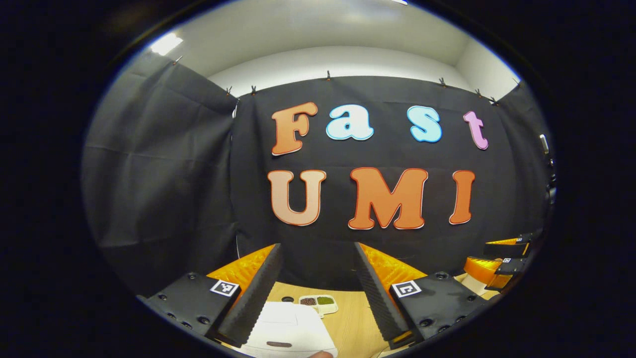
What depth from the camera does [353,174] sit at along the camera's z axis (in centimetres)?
69.1

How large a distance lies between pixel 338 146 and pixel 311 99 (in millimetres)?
398

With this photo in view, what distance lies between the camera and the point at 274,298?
1.745 feet

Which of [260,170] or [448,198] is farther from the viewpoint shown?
[260,170]

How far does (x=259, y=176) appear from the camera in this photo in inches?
36.28

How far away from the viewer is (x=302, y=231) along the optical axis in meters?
0.765

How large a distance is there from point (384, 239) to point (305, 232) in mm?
386

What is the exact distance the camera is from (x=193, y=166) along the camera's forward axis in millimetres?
633

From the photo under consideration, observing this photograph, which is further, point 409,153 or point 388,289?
point 409,153

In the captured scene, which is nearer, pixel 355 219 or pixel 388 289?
pixel 388 289

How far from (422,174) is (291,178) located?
2.085 ft

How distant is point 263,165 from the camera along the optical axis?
903mm

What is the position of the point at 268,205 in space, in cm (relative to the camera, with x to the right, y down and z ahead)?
(-30.2, 16.6, 90.9)

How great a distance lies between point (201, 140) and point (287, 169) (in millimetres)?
557

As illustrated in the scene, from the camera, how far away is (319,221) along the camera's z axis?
2.410 feet

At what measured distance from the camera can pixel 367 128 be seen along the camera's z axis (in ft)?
2.257

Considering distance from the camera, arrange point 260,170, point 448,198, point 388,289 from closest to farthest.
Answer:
point 388,289, point 448,198, point 260,170

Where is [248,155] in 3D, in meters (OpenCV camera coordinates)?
(-0.450, -0.185, 0.937)

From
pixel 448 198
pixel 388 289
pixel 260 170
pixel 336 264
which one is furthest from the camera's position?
pixel 260 170

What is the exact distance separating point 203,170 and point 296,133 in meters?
0.577

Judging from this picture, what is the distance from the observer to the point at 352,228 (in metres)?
0.678

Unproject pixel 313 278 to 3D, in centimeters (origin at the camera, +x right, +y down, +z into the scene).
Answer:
(-2.5, 61.0, 73.0)

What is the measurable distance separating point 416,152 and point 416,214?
1.040 ft
